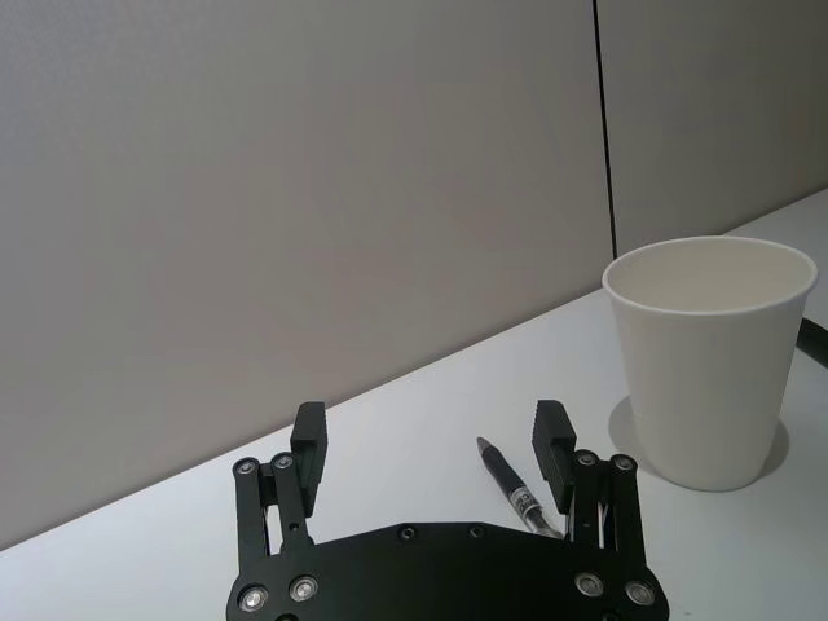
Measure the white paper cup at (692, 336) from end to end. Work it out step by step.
Real size ≈ 12.6 cm
Edges: (657, 469), (720, 237)
Apparent size = sqrt((720 - 657)^2 + (469 - 237)^2) = 240 px
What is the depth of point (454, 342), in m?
0.455
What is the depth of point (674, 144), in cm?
47.9
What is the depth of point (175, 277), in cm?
34.6
